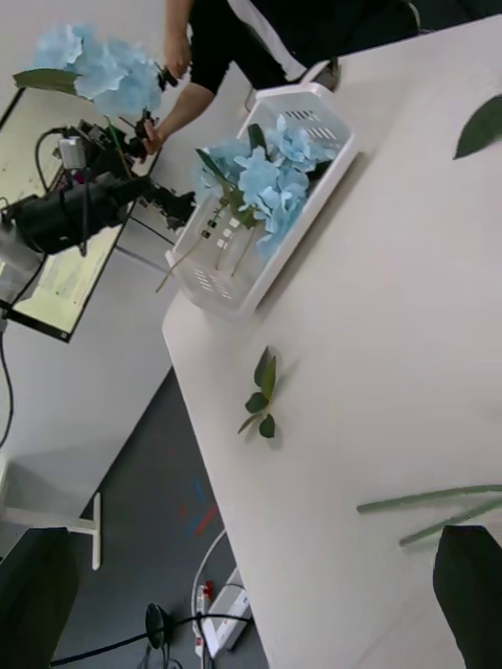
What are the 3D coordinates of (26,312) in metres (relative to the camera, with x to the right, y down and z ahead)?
(-0.978, -0.107, 1.827)

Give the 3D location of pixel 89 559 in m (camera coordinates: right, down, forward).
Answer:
(-1.079, 1.549, 2.814)

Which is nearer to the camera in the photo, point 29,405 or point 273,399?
point 273,399

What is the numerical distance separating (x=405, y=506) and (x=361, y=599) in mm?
91

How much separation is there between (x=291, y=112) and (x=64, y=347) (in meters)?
2.244

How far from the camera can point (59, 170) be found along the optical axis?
1.901 m

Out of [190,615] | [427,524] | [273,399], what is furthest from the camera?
[190,615]

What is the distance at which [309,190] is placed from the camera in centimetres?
68.2

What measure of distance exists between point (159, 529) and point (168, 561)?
0.747 ft

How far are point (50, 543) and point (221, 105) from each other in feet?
8.615

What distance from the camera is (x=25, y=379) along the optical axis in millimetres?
2538

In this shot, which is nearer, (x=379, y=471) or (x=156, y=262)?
(x=379, y=471)

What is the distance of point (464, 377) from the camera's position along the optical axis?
0.360 meters

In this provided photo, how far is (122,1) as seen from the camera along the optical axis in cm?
196.1

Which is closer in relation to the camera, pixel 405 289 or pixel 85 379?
pixel 405 289

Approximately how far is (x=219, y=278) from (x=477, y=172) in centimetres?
51.2

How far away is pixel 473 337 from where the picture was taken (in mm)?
368

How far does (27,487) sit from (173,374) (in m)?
1.317

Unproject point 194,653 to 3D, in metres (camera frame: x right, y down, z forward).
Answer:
(-0.201, 1.242, 1.585)

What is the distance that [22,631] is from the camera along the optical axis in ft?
0.247

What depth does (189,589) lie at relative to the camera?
1802 millimetres

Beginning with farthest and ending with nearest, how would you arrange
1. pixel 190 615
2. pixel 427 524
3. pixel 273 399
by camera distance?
1. pixel 190 615
2. pixel 273 399
3. pixel 427 524

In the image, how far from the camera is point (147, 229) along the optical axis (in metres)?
2.383
